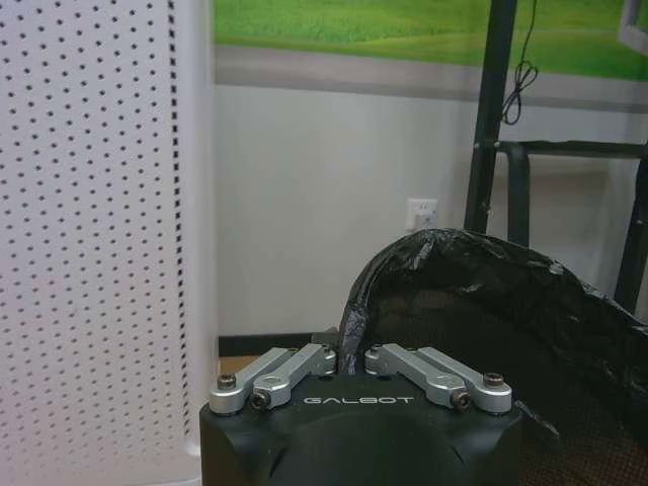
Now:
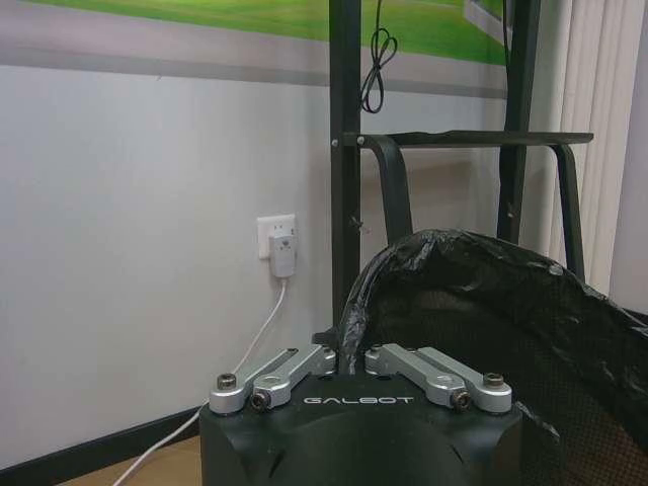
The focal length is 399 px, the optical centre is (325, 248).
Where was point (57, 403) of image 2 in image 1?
[263, 302]
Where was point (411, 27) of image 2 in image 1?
[560, 52]
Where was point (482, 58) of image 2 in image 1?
[633, 76]
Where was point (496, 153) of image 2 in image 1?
[635, 165]
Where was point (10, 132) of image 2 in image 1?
[268, 127]
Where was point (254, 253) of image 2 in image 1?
[402, 225]
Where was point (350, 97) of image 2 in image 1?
[494, 111]
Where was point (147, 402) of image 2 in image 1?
[314, 317]
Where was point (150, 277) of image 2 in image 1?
[330, 230]
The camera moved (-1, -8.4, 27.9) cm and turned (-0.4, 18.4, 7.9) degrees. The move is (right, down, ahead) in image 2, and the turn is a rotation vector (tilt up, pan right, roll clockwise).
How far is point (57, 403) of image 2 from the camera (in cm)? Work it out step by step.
Match in image 1: (263, 302)
Lens distortion: small
Without the rotation = (263, 302) rotated by (0.4, -18.4, -7.9) degrees = (129, 323)
Parallax in y = 323 − 403 = -80 px
Pixels from centre = 323 − 248 = 75 px
Depth = (focal length × move down − pixels from centre × move ahead) ÷ parallax = (399 × (-8.4) − 75 × 27.9) ÷ (-80) = (-3351.6 − 2092.5) ÷ (-80) = -5444.1 ÷ (-80) = 68.1 cm
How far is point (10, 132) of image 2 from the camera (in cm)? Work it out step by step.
Match in image 1: (268, 127)
Lens distortion: small
Without the rotation = (268, 127) rotated by (0.4, -18.4, -7.9) degrees = (107, 130)
Parallax in x = 107 − 10 = 97 px
Pixels from centre = 107 − 325 = -218 px
Depth = (focal length × move right − pixels from centre × move ahead) ÷ parallax = (399 × (-1) − (-218) × 27.9) ÷ 97 = (-399 − (-6082.2)) ÷ 97 = 5683.2 ÷ 97 = 58.6 cm
